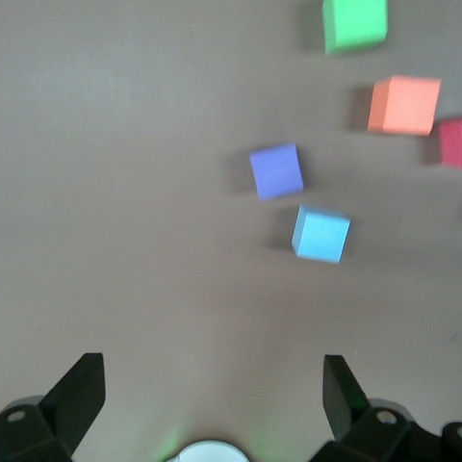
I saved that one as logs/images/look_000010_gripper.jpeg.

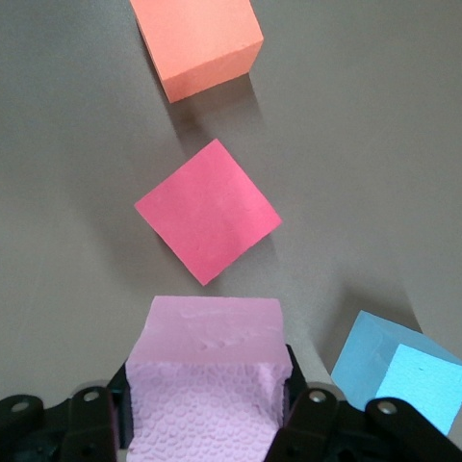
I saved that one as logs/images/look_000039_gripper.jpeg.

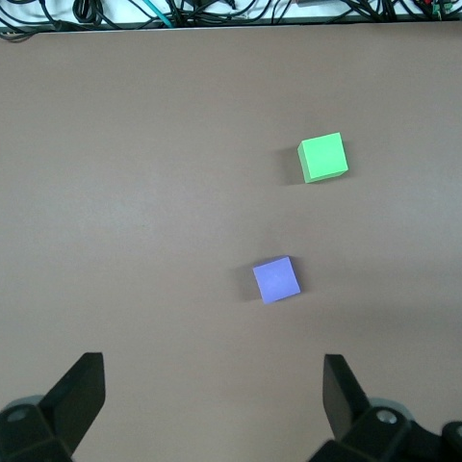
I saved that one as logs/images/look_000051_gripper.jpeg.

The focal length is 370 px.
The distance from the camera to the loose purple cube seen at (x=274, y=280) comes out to 23 inches.
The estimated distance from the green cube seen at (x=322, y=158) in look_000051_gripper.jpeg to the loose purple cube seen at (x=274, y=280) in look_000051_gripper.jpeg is 8 inches.
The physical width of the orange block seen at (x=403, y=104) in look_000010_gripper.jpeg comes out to 3 inches.
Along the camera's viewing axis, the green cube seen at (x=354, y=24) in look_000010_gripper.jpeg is 17 inches out.
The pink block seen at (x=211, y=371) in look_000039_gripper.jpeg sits 5 inches from the camera.
